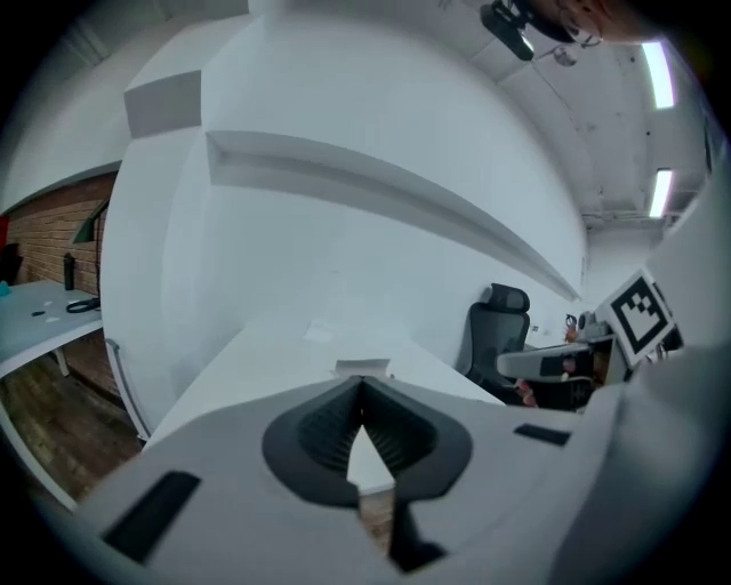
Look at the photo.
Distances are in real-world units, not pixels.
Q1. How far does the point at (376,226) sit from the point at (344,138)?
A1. Roughly 37.0 centimetres in a straight line.

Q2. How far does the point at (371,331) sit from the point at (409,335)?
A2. Roughly 21.5 centimetres in a straight line.

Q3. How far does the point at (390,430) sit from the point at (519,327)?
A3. Roughly 140.3 centimetres in a straight line.

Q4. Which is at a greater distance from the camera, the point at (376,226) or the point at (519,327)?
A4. The point at (519,327).

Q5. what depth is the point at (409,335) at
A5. Around 86.5 centimetres.

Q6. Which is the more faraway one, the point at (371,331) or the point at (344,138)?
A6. The more distant is the point at (371,331).

